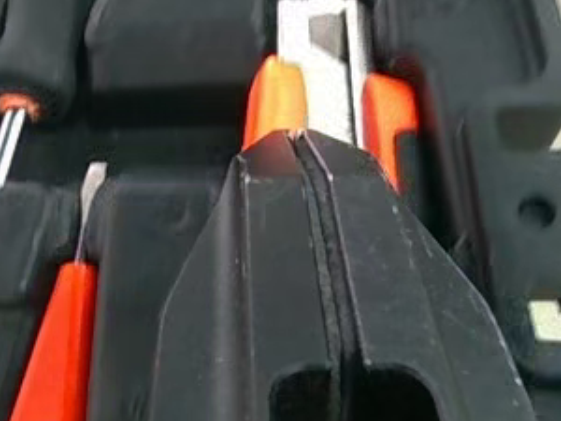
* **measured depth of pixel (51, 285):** 11 cm
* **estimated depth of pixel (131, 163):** 13 cm
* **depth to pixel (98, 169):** 12 cm
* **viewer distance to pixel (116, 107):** 13 cm
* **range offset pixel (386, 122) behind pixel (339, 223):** 5 cm
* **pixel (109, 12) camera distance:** 13 cm
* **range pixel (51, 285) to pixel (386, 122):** 6 cm
